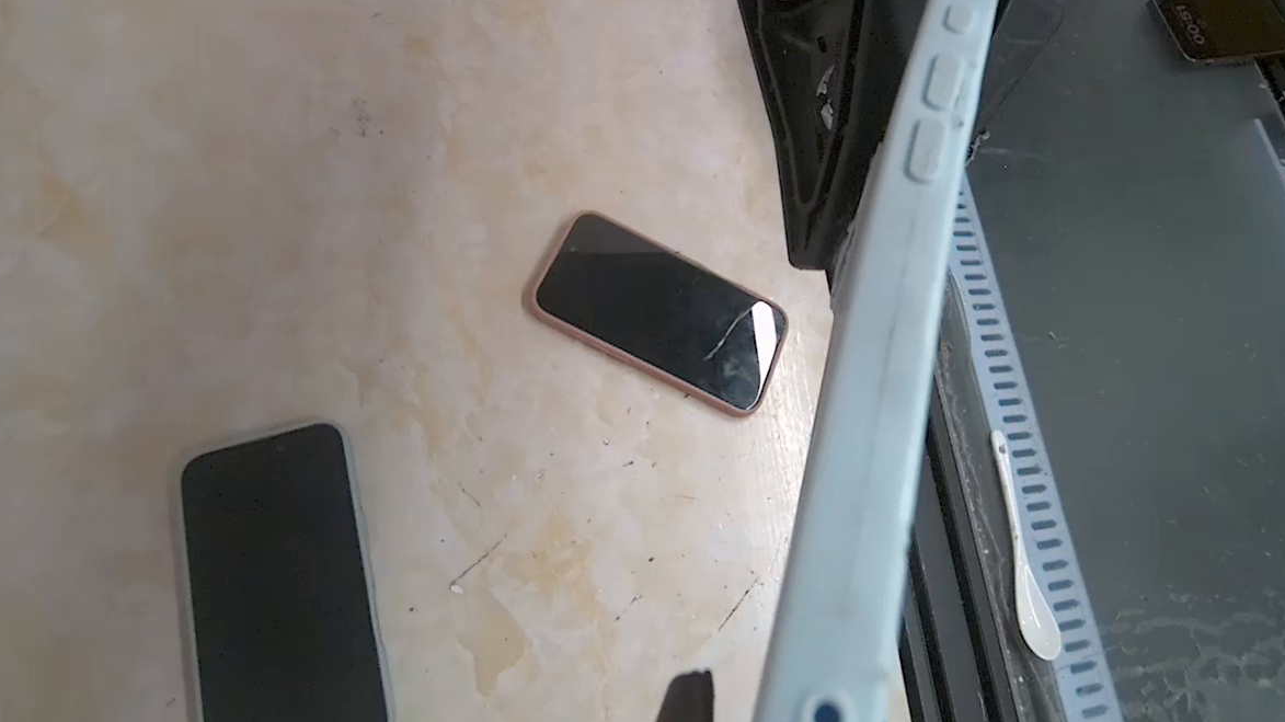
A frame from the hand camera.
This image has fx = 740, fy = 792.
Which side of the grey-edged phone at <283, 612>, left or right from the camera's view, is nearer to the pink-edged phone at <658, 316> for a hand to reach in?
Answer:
Right.
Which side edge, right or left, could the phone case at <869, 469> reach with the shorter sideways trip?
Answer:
Right.
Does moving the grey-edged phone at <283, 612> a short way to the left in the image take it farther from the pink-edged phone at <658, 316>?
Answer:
Yes.
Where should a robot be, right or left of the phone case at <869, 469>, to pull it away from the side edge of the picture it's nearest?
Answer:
Left.
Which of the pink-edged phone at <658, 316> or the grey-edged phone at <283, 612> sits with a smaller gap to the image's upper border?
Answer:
The pink-edged phone.
